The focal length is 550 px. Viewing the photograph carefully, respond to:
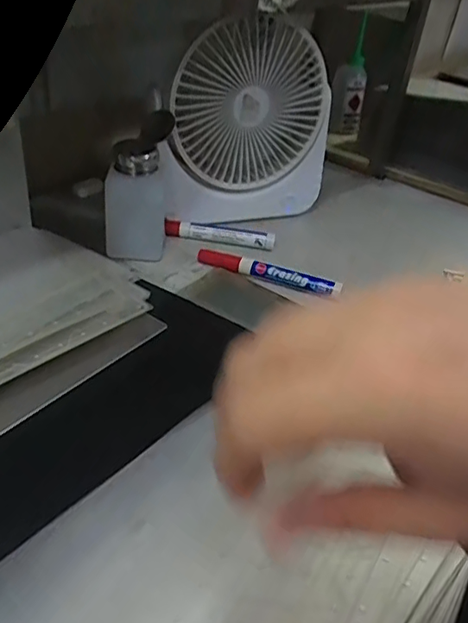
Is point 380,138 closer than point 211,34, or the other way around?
point 211,34

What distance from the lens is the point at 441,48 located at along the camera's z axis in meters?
1.36

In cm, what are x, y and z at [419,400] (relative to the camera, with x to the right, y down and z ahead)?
(4.6, 2.2, 13.8)

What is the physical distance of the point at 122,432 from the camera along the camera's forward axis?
619 millimetres

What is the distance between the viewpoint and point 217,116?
1.844 ft

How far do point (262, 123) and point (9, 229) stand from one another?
0.882ft

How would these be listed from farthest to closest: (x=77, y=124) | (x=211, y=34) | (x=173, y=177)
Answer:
(x=77, y=124), (x=173, y=177), (x=211, y=34)

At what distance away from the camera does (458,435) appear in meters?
0.14

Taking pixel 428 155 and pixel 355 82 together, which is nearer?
pixel 428 155

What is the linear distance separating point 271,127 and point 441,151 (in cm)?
33.5

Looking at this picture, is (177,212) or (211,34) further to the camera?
(177,212)

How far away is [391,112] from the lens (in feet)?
2.40

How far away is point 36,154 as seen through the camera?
2.147 feet

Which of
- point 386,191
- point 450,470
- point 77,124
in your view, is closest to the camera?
point 450,470

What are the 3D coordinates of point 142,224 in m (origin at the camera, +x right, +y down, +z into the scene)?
(-0.087, -0.082, 0.524)

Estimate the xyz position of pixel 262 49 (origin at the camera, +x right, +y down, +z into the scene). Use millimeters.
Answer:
(26, -239, 511)

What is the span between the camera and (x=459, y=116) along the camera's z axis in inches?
31.50

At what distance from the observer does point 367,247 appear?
2.264ft

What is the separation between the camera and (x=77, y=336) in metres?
0.39

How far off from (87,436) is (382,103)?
558 mm

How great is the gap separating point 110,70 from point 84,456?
44.5 cm

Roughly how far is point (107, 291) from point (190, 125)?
0.791 ft

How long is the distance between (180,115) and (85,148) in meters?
0.17
